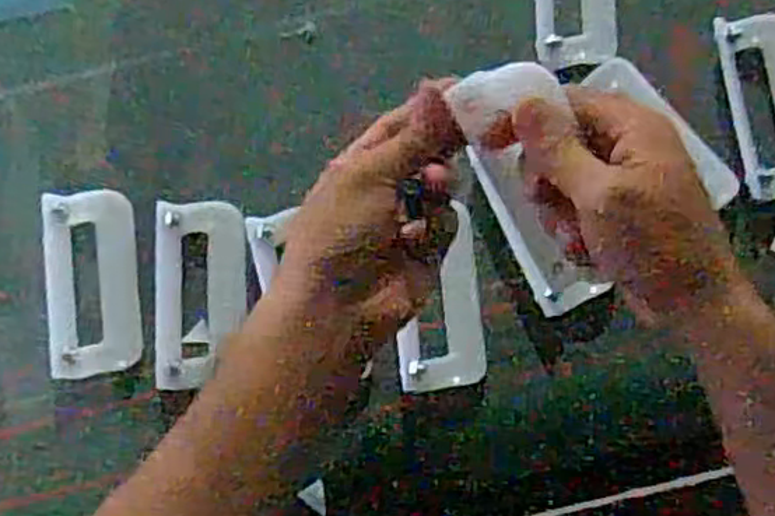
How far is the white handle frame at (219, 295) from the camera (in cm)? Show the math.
Endpoints: (200, 202), (200, 386)
True size ≈ 12.2 cm
Apparent size = 386 - 202 = 184 px
Focal length ≈ 900 px
Depth = focal length * true size / apparent size = 900 * 12.2 / 184 = 59.7 cm
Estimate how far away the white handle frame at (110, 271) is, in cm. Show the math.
Endpoints: (85, 191), (98, 376)
True size ≈ 12.3 cm
Apparent size = sqrt((98 - 85)^2 + (376 - 191)^2) = 185 px
Depth = focal length * true size / apparent size = 900 * 12.3 / 185 = 59.8 cm
